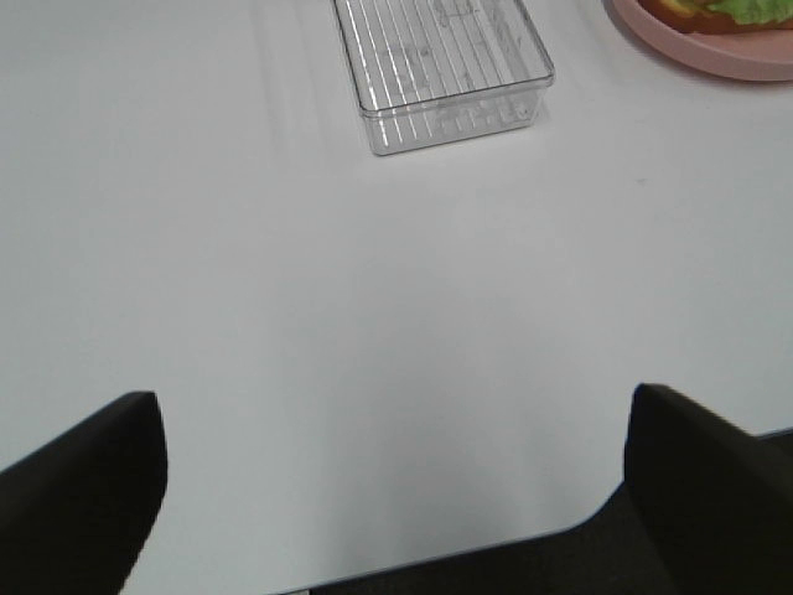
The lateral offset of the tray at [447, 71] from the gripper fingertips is 5 centimetres right.
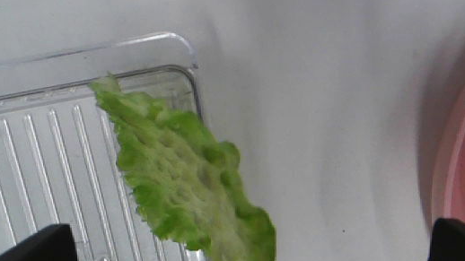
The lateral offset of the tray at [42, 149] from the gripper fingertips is 9 centimetres left.
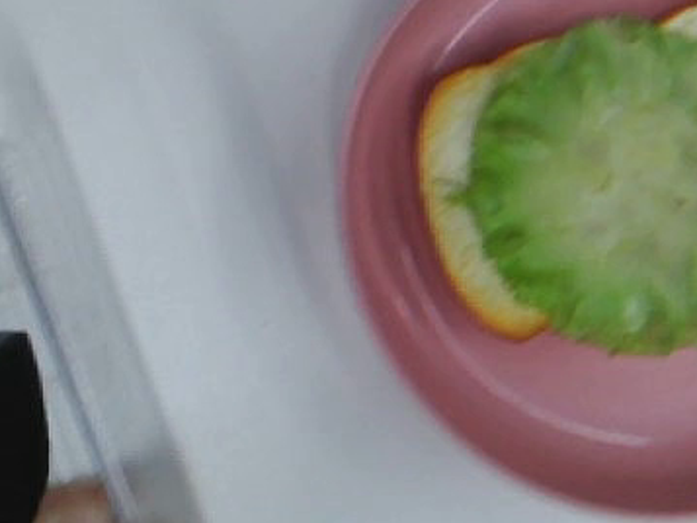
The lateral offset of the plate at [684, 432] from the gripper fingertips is 9 centimetres right.
